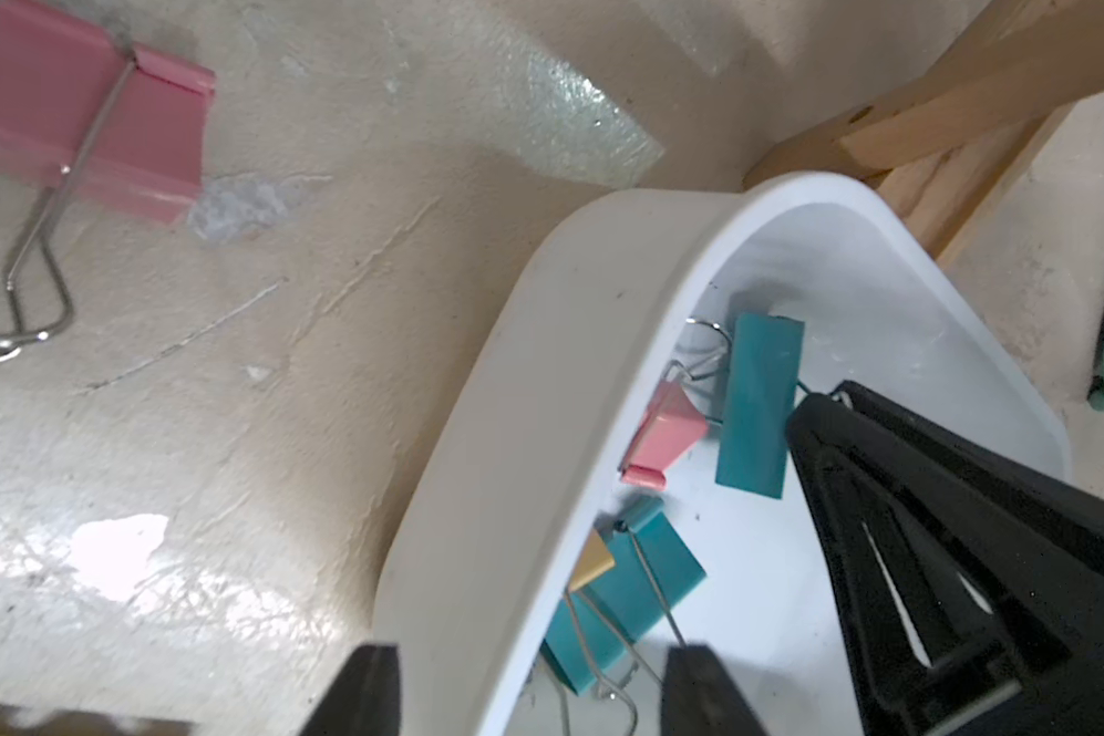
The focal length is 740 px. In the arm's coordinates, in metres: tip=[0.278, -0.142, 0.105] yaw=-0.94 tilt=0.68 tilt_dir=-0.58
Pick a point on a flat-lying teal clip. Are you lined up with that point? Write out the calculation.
Flat-lying teal clip: at (626, 592)
Where the gripper would land if lowered straight down: (297, 423)
Gap right in the image ≈ 0.082 m
Gap up in the image ≈ -0.065 m
Image right, in the arm's axes = (cos(yaw), sin(yaw)) = (cos(-0.94), sin(-0.94)) = (0.590, -0.808)
Image up, in the arm's axes = (-sin(yaw), cos(yaw)) = (0.808, 0.590)
Move = gap right * image right + gap up * image up = 0.082 * (0.590, -0.808) + (-0.065) * (0.808, 0.590) = (-0.004, -0.105) m
New position = tip + move = (0.278, -0.142) + (-0.004, -0.105) = (0.274, -0.247) m
Distance to move = sqrt((-0.004)^2 + (-0.105)^2) = 0.105 m
Lined up (within 0.02 m)? 0.105 >= 0.02, so no
